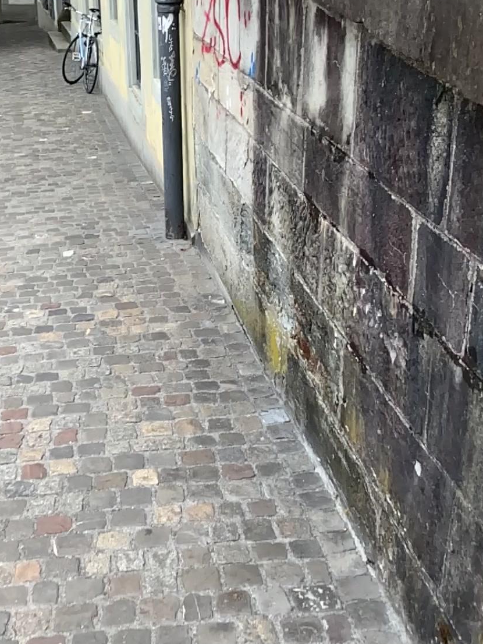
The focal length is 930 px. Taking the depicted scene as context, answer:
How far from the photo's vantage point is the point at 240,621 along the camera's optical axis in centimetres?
227

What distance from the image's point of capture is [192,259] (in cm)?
484

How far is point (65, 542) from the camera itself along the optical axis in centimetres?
257

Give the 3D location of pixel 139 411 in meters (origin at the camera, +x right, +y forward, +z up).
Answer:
(-0.36, 3.28, -0.32)

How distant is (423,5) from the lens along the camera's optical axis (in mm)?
1621

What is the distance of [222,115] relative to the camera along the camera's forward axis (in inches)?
159

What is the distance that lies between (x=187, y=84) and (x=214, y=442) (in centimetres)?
220

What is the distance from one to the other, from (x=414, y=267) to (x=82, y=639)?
1160 millimetres

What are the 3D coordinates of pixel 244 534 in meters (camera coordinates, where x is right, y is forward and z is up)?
(0.01, 2.60, -0.58)

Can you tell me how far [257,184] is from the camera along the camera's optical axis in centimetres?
341

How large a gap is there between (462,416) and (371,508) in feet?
2.16

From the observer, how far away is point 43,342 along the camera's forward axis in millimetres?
3877

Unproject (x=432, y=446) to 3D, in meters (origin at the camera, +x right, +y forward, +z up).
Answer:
(0.39, 1.96, -0.26)

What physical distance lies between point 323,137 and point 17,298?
227 cm

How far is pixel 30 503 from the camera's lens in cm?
276

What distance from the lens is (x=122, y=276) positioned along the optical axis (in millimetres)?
4606
